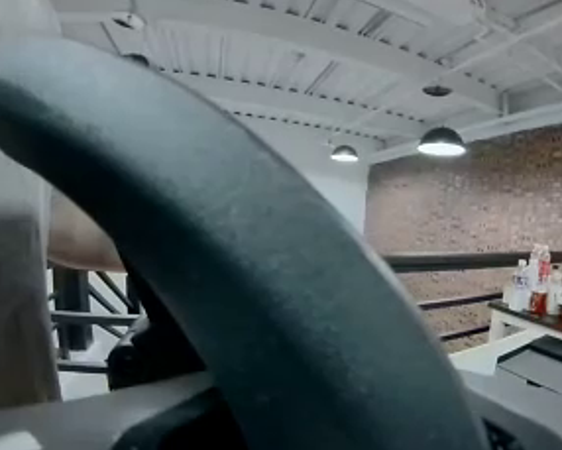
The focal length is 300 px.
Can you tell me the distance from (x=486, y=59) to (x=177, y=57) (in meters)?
3.86

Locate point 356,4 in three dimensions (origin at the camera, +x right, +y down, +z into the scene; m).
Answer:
(0.591, -1.982, 2.216)

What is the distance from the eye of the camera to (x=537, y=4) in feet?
4.88

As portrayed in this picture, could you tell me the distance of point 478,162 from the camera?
12.055ft

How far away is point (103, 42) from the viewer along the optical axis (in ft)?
10.66

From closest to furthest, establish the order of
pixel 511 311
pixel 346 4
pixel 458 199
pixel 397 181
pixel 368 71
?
pixel 511 311, pixel 346 4, pixel 368 71, pixel 458 199, pixel 397 181

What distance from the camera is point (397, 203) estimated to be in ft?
18.65

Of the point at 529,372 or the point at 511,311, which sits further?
the point at 511,311

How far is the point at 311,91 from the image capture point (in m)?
4.46

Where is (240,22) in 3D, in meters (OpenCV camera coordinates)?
(-0.442, -1.855, 2.466)

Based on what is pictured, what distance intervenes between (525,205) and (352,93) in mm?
3027

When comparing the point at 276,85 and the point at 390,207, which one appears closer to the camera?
the point at 276,85

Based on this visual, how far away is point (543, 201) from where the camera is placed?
2.65 metres

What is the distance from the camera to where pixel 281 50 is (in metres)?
3.27

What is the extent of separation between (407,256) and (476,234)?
3.39 m

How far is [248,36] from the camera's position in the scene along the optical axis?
2.56 meters

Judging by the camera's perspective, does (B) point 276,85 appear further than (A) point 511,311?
Yes

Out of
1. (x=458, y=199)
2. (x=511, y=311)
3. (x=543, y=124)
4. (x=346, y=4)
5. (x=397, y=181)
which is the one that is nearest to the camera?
(x=511, y=311)

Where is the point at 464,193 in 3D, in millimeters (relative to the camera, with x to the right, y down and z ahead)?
(2787, -490, 3928)

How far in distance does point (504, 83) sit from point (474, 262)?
3.26 metres

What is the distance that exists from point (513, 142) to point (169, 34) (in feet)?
14.90

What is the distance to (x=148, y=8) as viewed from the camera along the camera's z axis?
228.6cm

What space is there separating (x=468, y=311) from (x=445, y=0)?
3.98m
